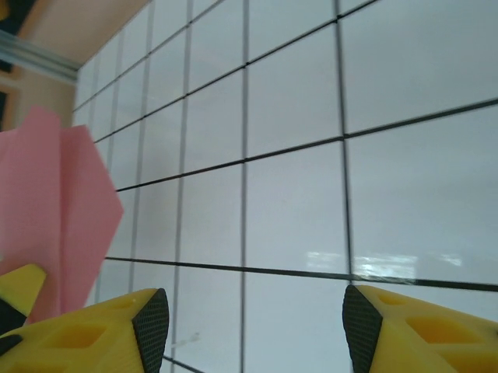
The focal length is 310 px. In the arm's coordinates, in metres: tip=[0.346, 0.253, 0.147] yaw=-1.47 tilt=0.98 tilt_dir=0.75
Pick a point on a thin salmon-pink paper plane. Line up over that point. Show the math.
Thin salmon-pink paper plane: pixel (61, 210)
Where the gripper would land: (401, 284)
Gap right in the picture ≈ -0.219 m
Gap up in the picture ≈ 0.060 m
Picture right, in the arm's axes = (cos(yaw), sin(yaw)) = (cos(-1.47), sin(-1.47)) = (0.101, -0.995)
Picture up, in the arm's axes = (-sin(yaw), cos(yaw)) = (0.995, 0.101)
Move = gap right · picture right + gap up · picture up = -0.219 · (0.101, -0.995) + 0.060 · (0.995, 0.101) = (0.038, 0.224) m
Target = tip + move = (0.346, 0.253) + (0.038, 0.224) = (0.384, 0.477) m
Length of the move = √(0.038² + 0.224²) = 0.227 m
Lined up to begin with (within 0.02 m)? 0.227 ≥ 0.02, so no
